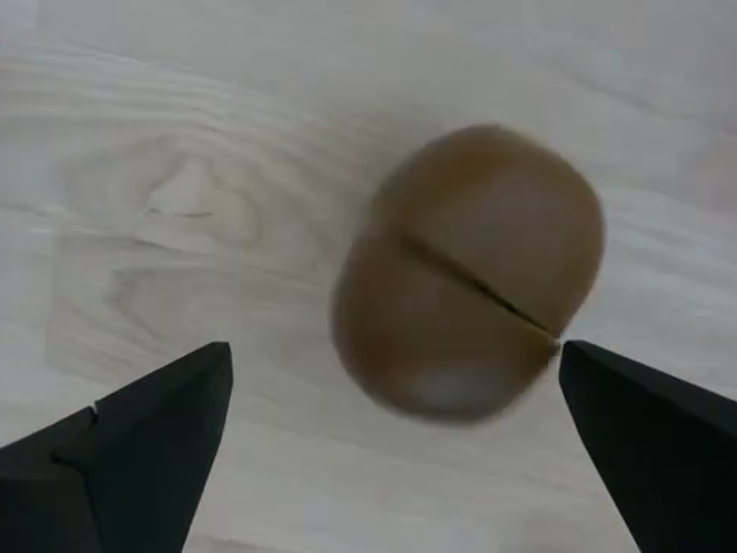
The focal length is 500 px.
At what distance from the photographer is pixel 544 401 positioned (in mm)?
146

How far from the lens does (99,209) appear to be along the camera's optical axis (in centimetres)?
13.3

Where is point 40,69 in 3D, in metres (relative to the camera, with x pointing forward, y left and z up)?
(0.124, 0.084, 0.053)

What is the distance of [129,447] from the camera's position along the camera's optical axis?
6.7 centimetres

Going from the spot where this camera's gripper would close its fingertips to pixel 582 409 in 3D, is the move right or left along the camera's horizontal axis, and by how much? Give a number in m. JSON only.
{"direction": "right", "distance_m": 0.035}

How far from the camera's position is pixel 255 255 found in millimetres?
136

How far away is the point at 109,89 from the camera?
12.5cm

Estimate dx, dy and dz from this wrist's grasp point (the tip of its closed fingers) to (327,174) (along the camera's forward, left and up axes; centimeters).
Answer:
(2.1, 1.8, 4.7)

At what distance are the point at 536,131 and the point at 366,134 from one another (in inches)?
1.70

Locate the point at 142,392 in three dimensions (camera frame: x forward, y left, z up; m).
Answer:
(0.078, 0.036, -0.019)

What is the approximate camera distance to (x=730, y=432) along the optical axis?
6.6cm

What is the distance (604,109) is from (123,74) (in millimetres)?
121

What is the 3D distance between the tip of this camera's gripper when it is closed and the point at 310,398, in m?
0.05

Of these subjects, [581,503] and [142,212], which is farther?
[581,503]

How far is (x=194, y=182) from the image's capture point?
131 millimetres

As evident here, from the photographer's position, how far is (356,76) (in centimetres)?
12.4

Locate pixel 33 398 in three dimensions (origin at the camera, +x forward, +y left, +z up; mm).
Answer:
(147, 102, -37)

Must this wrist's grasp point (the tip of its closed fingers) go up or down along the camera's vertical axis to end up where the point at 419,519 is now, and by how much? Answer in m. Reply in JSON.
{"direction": "down", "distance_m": 0.057}

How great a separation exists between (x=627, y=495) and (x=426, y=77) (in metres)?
0.10

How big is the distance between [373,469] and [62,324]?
0.10 meters

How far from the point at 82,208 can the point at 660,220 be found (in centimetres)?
15.5

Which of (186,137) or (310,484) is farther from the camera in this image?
(310,484)

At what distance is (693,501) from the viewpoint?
7.1cm

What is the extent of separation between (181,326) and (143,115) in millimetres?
58

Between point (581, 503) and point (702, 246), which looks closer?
point (702, 246)
